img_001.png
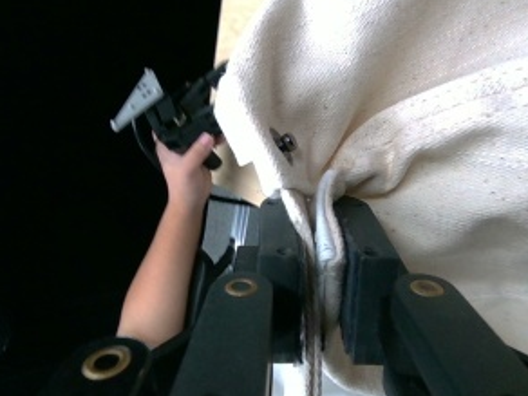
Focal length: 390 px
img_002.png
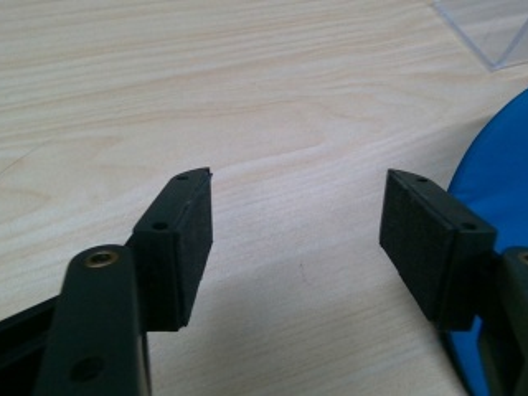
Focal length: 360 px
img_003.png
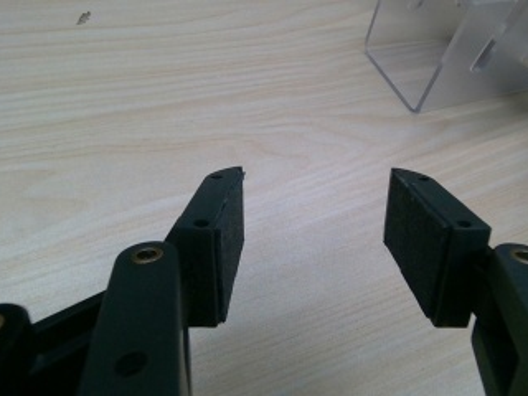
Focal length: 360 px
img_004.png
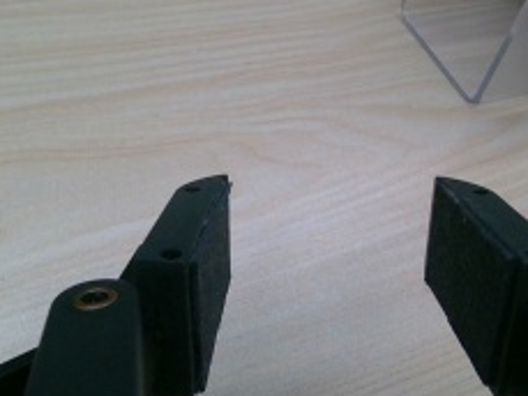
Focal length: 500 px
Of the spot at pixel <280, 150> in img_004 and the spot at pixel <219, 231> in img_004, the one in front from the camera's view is the spot at pixel <219, 231> in img_004.
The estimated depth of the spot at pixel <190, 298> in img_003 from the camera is 82 mm.
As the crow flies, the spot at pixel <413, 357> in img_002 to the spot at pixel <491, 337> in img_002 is 53 mm.
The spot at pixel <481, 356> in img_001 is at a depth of 54 mm.
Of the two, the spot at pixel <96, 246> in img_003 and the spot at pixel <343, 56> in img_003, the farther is the spot at pixel <343, 56> in img_003.
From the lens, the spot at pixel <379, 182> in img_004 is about 181 mm away.
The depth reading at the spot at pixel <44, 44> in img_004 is 211 mm.
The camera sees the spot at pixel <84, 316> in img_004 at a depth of 70 mm.
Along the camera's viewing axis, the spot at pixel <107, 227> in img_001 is 1275 mm out.
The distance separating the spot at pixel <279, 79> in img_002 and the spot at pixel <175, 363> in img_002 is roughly 135 mm.
